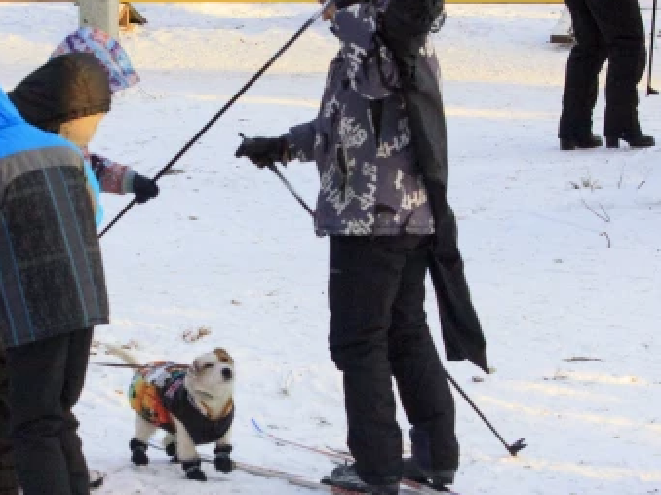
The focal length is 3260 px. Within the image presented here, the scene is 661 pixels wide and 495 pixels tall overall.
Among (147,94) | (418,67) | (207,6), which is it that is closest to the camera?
(418,67)

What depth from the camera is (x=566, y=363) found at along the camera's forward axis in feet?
44.9

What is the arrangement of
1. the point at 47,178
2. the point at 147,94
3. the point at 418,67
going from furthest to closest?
the point at 147,94, the point at 418,67, the point at 47,178

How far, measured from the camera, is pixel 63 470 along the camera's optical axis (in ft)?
28.6

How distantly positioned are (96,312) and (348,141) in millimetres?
1887

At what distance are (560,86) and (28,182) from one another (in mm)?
17773

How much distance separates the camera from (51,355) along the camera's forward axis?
8589mm

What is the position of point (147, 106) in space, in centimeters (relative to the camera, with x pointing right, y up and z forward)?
(-138, 106, 2447)

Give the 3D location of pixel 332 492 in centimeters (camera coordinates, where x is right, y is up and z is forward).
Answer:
(1, -81, 1074)

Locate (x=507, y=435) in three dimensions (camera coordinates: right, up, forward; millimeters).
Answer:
(654, -694, 12040)

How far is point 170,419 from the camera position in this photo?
36.0ft

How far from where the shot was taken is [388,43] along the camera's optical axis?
9.98 meters

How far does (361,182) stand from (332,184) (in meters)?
0.19

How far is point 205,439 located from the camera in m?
10.9

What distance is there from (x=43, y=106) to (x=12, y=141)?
471mm

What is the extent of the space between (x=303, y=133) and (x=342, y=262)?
544mm

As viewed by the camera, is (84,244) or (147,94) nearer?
(84,244)

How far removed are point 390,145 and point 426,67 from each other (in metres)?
0.27

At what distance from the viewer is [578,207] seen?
59.3 feet

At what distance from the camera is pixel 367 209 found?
10181 mm

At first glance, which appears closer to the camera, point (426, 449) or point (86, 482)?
point (86, 482)

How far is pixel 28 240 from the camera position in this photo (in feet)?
27.9

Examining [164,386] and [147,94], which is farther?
[147,94]
